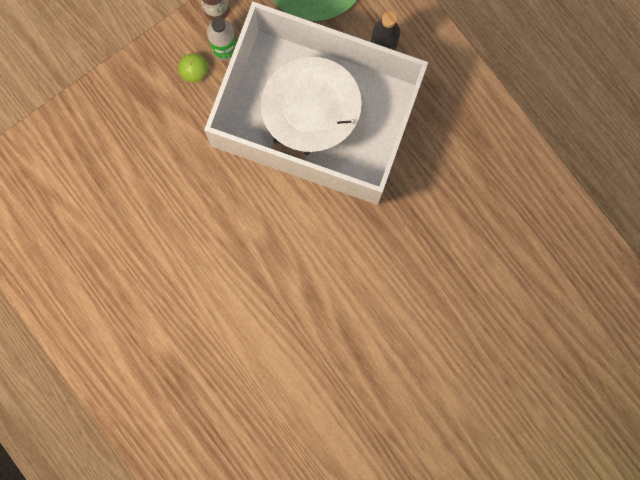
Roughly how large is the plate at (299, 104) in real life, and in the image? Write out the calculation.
True size ~ 21.7 cm
Opposite edges: (261, 104), (360, 104)
Size in the image = 360 - 261 = 99 px
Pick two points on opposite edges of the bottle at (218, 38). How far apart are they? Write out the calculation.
True size ~ 5.7 cm
Opposite edges: (209, 41), (234, 35)
Size in the image = sqrt((234 - 209)**2 + (41 - 35)**2) = 26 px
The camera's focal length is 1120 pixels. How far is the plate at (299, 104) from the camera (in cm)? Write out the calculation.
Distance from the camera = focal length * true size / size in the image = 1120 * 21.7 / 99 = 245.5 cm
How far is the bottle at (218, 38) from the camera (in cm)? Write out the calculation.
Distance from the camera = focal length * true size / size in the image = 1120 * 5.7 / 26 = 245.5 cm
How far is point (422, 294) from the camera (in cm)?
250.9
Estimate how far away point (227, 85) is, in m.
2.411
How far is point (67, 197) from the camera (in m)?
2.529
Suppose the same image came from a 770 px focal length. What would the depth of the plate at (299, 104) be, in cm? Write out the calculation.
Distance from the camera = focal length * true size / size in the image = 770 * 21.7 / 99 = 168.8 cm
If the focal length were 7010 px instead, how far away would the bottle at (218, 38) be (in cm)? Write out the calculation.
Distance from the camera = focal length * true size / size in the image = 7010 * 5.7 / 26 = 1536.8 cm
